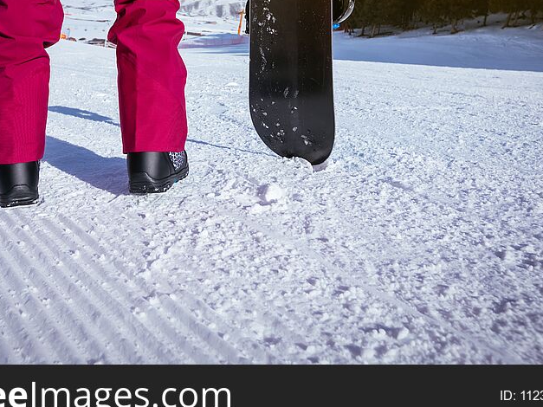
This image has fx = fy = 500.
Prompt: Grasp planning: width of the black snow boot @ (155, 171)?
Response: Around 0.11 metres.

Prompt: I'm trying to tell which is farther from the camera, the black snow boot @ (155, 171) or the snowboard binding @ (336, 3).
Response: The snowboard binding.

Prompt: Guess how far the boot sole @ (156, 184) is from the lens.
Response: Around 1.39 metres.

